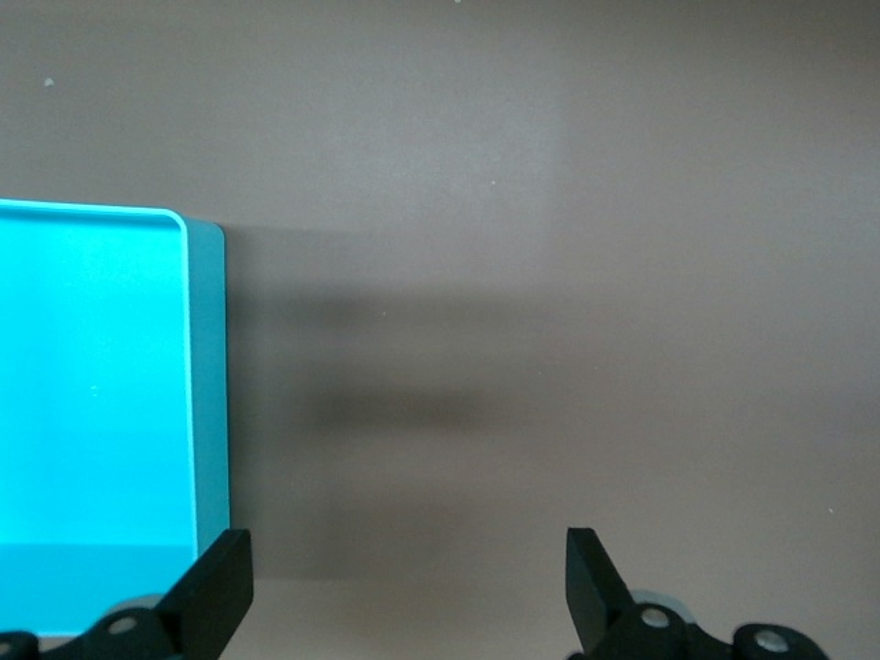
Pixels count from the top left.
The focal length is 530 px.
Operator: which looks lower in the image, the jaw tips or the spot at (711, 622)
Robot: The spot at (711, 622) is lower in the image.
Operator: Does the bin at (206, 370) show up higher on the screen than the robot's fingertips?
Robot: Yes.
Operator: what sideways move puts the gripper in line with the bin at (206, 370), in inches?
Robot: 6.8 inches left, roughly.
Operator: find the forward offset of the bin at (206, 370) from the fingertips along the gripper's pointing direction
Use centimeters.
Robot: Roughly 24.4 centimeters.
